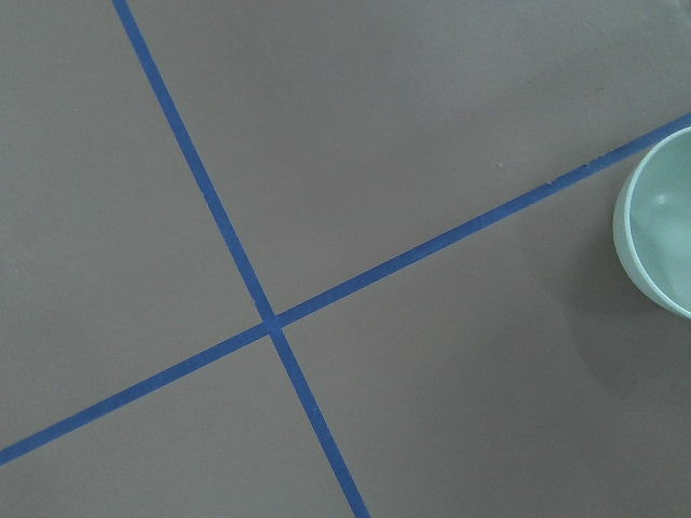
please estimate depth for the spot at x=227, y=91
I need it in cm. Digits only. 38.7
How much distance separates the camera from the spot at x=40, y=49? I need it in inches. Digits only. 15.3
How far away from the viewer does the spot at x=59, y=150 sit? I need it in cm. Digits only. 38.2
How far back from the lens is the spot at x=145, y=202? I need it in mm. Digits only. 379
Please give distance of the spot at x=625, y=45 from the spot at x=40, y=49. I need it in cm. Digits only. 45.7
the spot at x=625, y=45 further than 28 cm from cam Yep.
